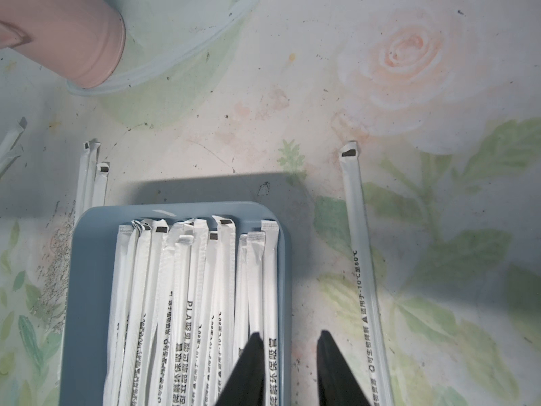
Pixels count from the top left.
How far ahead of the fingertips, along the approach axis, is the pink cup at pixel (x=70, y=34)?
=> 197mm along the approach axis.
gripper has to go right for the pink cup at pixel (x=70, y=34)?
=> Nope.
